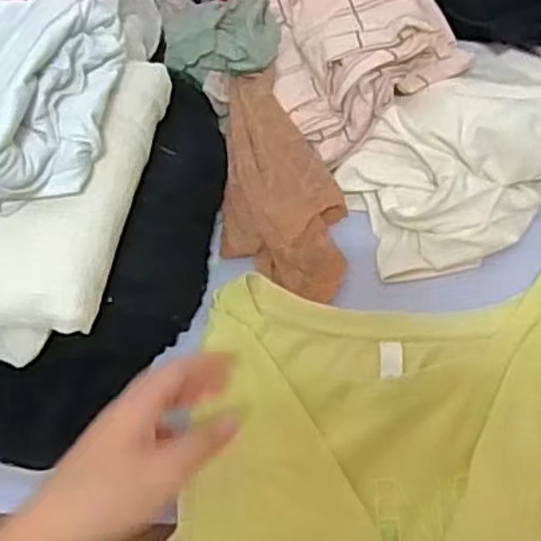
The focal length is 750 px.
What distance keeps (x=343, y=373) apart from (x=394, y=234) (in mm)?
123

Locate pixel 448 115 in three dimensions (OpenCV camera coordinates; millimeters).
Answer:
(139, -121, 579)

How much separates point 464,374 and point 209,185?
0.236 meters

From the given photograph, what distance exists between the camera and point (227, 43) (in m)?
0.598

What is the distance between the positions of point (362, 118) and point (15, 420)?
331 mm

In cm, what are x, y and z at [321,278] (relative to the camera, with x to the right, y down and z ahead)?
(3.8, 0.6, 56.1)

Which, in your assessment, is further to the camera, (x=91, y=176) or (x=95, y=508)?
(x=91, y=176)

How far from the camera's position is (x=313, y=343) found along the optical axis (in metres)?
0.539

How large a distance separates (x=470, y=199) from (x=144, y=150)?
248mm

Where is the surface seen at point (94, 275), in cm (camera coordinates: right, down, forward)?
(-11.1, 0.3, 47.7)

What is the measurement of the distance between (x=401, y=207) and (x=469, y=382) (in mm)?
140

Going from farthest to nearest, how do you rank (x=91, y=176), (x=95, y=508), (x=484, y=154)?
(x=484, y=154)
(x=91, y=176)
(x=95, y=508)

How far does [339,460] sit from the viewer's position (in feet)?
1.698

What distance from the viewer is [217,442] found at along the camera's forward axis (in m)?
0.424

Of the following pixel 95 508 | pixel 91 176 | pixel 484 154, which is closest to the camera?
pixel 95 508

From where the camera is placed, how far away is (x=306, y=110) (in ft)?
1.945

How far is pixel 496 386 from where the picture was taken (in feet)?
1.704

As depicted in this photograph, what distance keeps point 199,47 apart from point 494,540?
0.414 meters

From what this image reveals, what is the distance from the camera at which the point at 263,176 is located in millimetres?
588

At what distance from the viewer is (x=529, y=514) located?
480 mm

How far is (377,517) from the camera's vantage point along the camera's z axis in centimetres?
50.3

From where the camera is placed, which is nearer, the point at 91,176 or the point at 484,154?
the point at 91,176

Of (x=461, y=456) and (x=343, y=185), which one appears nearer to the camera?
(x=461, y=456)
